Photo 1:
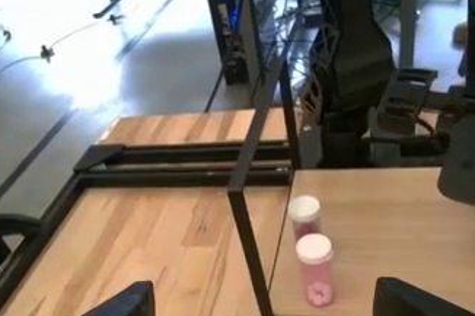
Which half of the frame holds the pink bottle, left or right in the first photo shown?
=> Right
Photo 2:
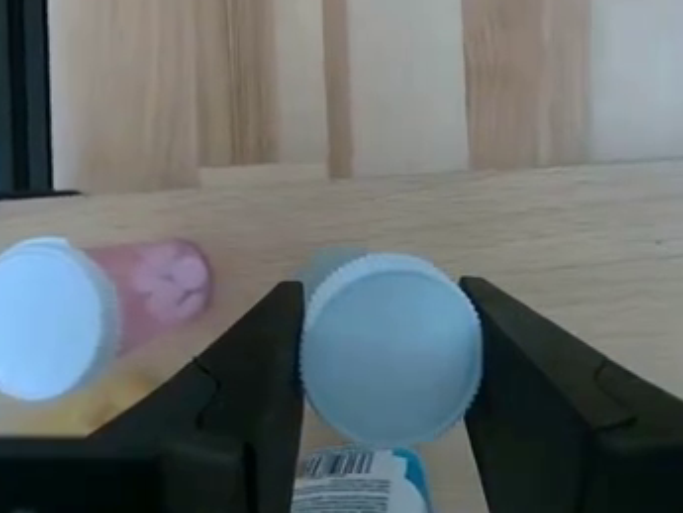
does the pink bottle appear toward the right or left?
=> Left
